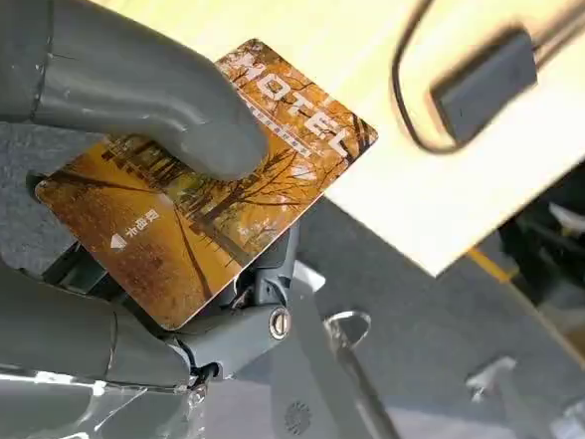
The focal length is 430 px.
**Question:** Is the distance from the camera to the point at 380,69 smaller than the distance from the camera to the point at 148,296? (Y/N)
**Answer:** N

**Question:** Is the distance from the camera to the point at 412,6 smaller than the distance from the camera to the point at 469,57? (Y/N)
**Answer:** Y

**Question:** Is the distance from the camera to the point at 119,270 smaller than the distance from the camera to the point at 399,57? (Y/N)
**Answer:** Y

